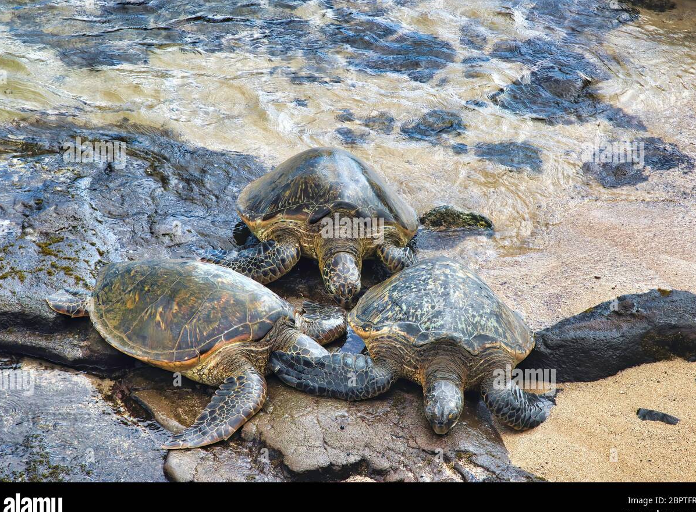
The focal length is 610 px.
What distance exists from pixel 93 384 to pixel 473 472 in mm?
3105

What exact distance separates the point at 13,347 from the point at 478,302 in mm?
4040

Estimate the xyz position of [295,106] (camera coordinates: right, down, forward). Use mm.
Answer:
(-893, -2543, 10406)

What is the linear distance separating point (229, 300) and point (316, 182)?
7.14ft

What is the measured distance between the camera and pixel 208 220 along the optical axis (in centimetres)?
734

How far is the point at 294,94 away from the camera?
10781 millimetres

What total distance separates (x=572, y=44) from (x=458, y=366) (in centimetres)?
1013

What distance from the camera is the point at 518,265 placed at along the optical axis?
7.07 meters

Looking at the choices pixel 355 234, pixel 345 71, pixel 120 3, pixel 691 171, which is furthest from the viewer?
pixel 120 3

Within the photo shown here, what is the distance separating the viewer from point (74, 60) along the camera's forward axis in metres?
11.3

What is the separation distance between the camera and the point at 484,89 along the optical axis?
36.7ft

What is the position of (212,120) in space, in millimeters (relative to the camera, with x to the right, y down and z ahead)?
(-2154, -2145, 9728)

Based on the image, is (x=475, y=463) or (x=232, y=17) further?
(x=232, y=17)

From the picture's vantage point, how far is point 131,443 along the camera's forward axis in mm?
4512

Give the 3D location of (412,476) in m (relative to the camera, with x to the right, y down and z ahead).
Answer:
(0.46, 1.59, 4.42)

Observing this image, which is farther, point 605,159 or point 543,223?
point 605,159

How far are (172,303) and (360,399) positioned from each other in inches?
69.5

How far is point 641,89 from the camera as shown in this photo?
1123 cm

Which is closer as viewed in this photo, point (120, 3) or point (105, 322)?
point (105, 322)

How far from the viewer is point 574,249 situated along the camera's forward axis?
733cm

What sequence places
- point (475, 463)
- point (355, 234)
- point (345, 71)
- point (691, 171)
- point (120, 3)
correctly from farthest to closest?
1. point (120, 3)
2. point (345, 71)
3. point (691, 171)
4. point (355, 234)
5. point (475, 463)

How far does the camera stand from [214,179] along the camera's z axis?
811cm

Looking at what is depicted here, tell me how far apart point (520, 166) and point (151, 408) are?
21.3 feet
